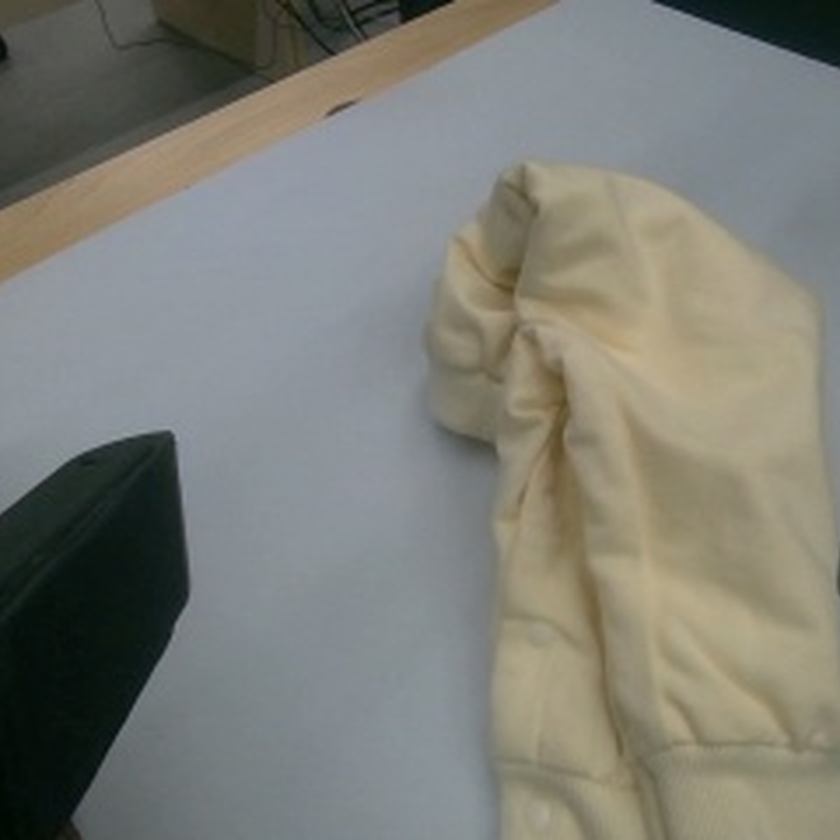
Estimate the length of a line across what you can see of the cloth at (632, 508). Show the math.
Physical span ≈ 10.2 cm
Edges: (496, 526), (826, 484)
Apparent span = √((826 - 496)² + (526 - 484)²) = 333 px
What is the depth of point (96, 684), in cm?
7.4
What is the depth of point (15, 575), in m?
0.064
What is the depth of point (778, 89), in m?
0.507
